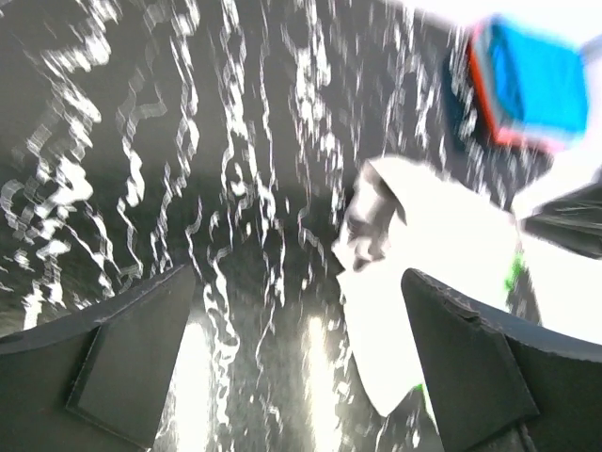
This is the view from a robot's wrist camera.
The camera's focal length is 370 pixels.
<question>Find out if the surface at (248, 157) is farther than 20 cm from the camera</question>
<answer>Yes.</answer>
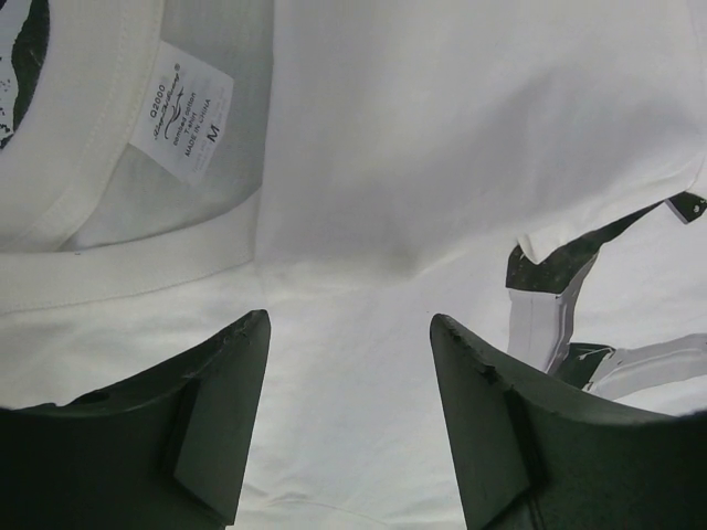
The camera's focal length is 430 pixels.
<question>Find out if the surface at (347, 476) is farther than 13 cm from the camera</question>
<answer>Yes.</answer>
